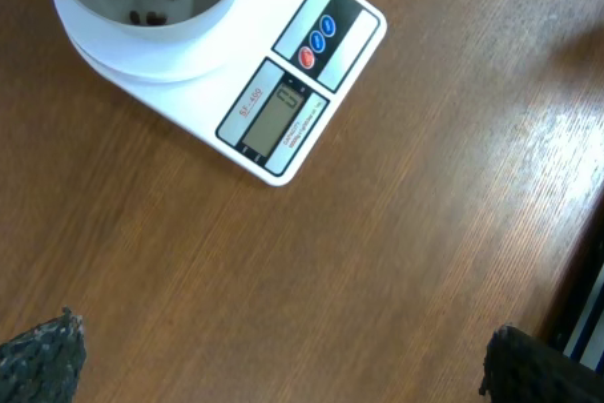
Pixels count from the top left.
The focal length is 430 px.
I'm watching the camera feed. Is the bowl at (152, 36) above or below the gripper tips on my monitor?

above

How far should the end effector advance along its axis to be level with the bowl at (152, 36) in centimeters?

19.6

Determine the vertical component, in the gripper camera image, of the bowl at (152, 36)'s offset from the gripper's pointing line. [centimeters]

4.4 up

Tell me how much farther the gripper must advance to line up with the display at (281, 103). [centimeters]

23.4

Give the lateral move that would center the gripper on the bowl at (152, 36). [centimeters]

8.1 left

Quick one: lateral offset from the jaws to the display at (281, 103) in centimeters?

0.7 left

